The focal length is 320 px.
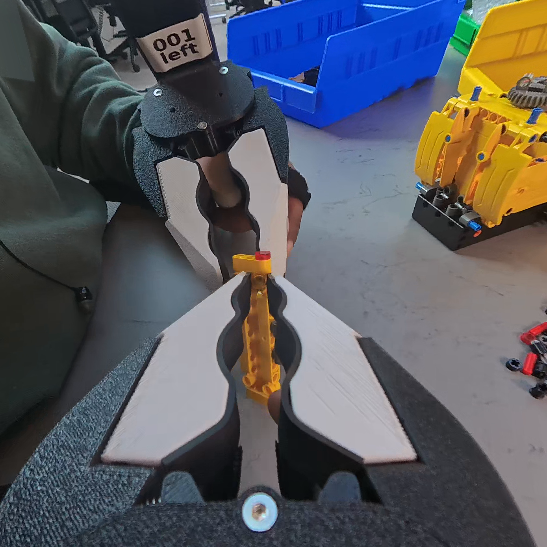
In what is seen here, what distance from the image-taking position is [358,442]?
0.208 feet

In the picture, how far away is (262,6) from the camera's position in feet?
11.504

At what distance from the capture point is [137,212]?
0.360 metres

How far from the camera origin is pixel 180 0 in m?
0.172

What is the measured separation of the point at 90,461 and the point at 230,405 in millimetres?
30

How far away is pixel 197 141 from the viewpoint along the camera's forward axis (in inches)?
8.04

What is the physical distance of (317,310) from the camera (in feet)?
0.353

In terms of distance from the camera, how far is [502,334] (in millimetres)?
219

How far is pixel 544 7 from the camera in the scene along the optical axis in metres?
0.387

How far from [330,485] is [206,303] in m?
0.070

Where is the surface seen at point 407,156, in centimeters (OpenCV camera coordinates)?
(15.8, -13.5, 39.9)

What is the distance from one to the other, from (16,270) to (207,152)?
6.02 inches

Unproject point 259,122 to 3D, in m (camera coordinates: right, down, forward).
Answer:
(-0.009, -0.088, 0.201)

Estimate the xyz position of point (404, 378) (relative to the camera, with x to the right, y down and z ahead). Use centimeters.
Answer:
(3.4, 2.8, 8.0)

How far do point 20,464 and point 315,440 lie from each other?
0.214m

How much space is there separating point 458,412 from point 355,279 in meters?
0.119

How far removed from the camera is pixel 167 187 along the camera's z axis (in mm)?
191

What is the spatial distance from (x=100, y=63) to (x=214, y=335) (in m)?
0.375
